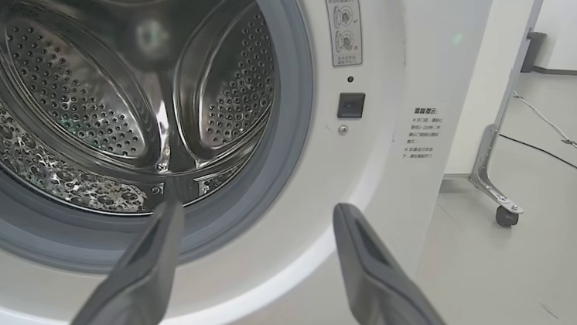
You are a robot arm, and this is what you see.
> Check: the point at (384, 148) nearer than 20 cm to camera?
No
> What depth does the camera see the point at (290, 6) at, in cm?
About 26.3 cm.
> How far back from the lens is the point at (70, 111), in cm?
The point at (70, 111) sits about 59.6 cm away.
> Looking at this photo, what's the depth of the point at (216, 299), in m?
0.361 m, roughly.
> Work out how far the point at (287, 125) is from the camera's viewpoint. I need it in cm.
Looks like 30.0 cm.
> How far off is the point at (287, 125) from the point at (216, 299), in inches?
Roughly 7.4 in in a straight line.
